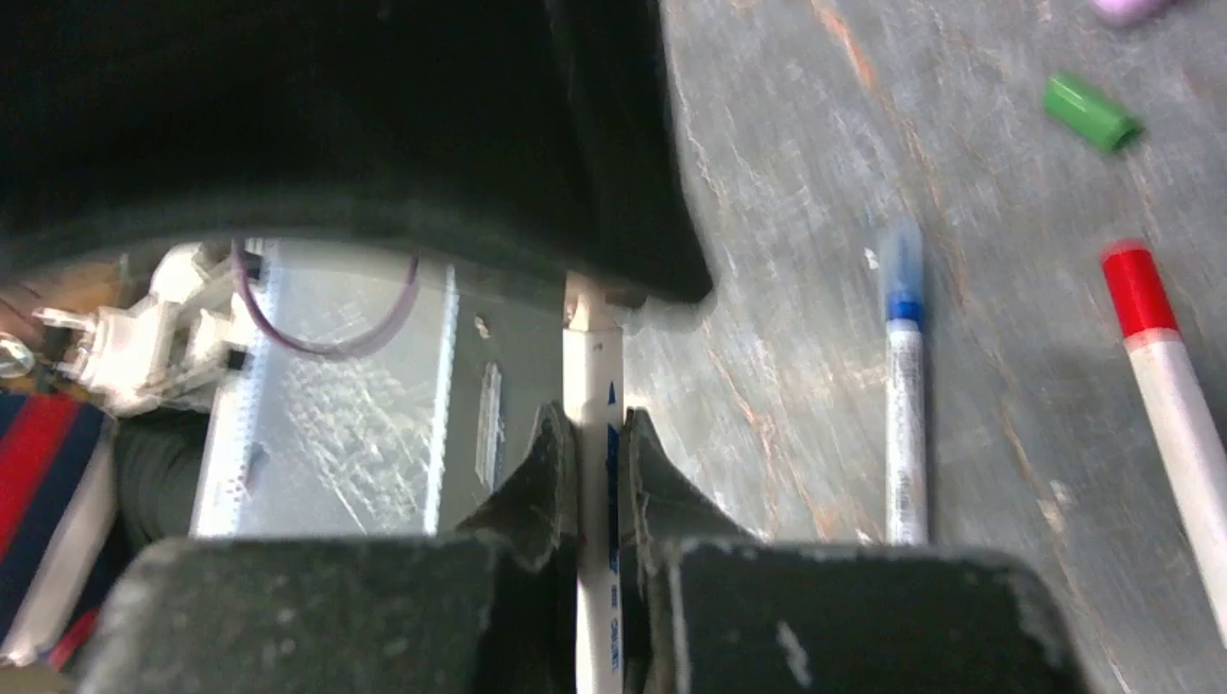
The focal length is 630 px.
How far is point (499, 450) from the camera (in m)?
0.376
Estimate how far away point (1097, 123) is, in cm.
20.2
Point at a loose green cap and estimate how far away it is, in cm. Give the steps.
Pixel: (1093, 114)
Opposite edges: (1047, 83), (1130, 142)
Size in the image = √((1130 − 1047)² + (142 − 83)²) = 102 px
Actual size ≈ 3.3 cm
Depth = focal length × actual size / size in the image = 630 × 3.3 / 102 = 20.4 cm
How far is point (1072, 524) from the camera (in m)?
0.192
